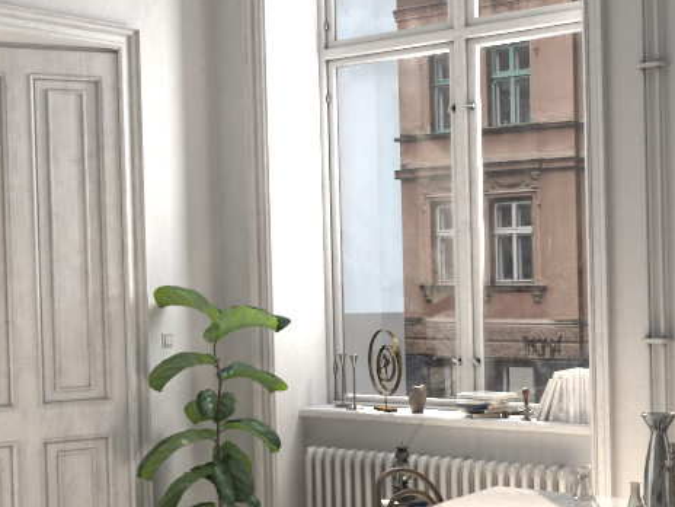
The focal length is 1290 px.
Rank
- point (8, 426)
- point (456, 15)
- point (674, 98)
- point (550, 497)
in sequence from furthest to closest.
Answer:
point (456, 15) → point (8, 426) → point (674, 98) → point (550, 497)

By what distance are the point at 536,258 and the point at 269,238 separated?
1385mm

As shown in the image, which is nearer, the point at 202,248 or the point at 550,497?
the point at 550,497

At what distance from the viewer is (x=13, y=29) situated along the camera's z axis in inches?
232

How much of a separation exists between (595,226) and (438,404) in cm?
151

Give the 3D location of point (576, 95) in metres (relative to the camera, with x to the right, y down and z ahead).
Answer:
(1.15, -0.76, 6.33)

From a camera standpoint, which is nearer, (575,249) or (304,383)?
(575,249)

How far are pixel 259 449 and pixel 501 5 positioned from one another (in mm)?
2602

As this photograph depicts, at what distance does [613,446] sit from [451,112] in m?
1.98

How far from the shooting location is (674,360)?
18.1 ft

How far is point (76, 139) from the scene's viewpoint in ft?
20.8

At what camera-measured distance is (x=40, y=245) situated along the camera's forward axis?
6.23 metres

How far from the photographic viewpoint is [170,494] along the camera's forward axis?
251 inches

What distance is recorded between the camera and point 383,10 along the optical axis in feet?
22.9

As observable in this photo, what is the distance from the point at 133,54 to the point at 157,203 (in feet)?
2.50

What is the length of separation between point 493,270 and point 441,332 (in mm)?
452

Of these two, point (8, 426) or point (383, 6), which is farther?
point (383, 6)

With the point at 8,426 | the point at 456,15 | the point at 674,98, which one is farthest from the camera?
the point at 456,15

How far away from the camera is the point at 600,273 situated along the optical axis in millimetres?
5706

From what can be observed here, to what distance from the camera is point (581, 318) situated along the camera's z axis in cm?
632

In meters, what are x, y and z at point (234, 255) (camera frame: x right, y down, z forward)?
(-0.55, 0.01, 6.94)

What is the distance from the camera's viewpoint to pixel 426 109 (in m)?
6.83

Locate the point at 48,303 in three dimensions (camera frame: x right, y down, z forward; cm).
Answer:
(-141, 25, 625)
